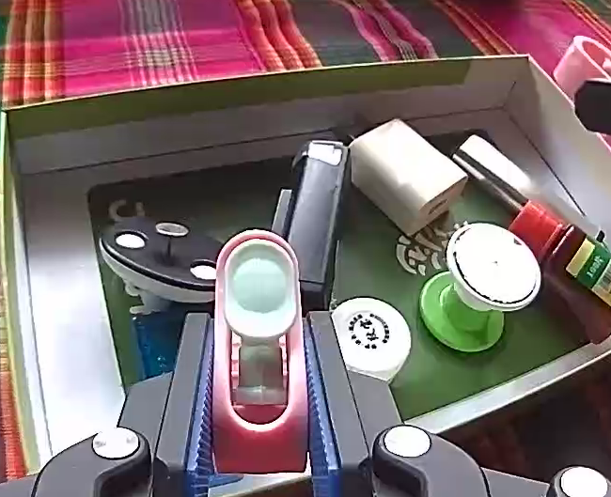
The scene depth at the white round cap at x=371, y=338 is 0.173 metres.
Between the pale green lens at x=258, y=296 and the brown bottle at x=583, y=268, the nearer to the camera turns out to be the pale green lens.
The distance separating the pale green lens at x=258, y=296 and the green-and-white knob at x=479, y=287 is roughly 0.088 metres.
The z-distance from the camera to the point at x=225, y=439 is 0.097 metres.
The nearer to the camera, of the green-and-white knob at x=479, y=287 and the white charger cube at x=406, y=174, is the green-and-white knob.
In this photo, of the point at x=359, y=304 and the point at x=227, y=354, the more distant one is the point at x=359, y=304.
Between the black case at x=317, y=202 and the point at x=452, y=213, the one closer to the camera is the black case at x=317, y=202.
As the crow flies, the white round cap at x=371, y=338 to the white charger cube at x=406, y=174 is 0.072 metres.
